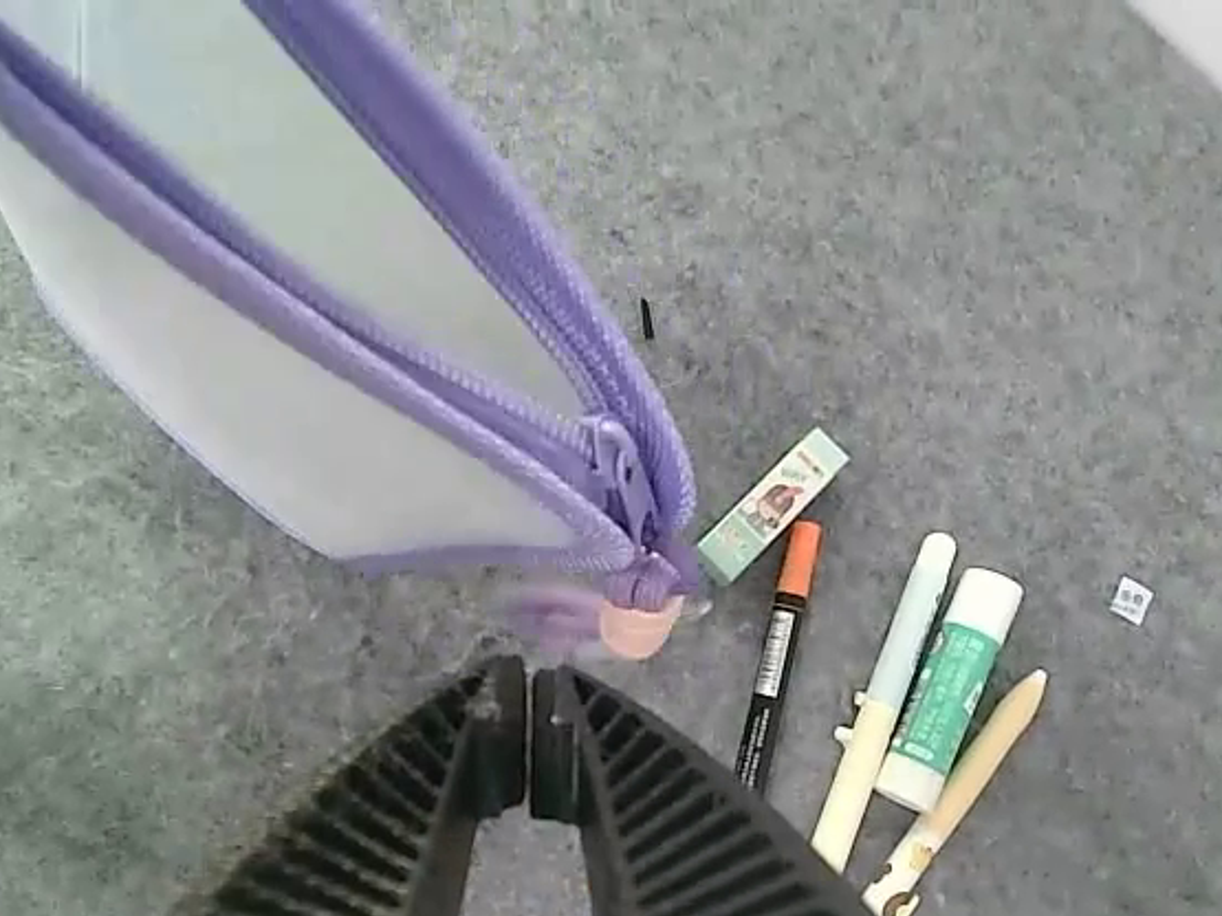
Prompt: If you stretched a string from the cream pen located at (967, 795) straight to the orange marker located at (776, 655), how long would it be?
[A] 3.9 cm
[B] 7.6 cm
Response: B

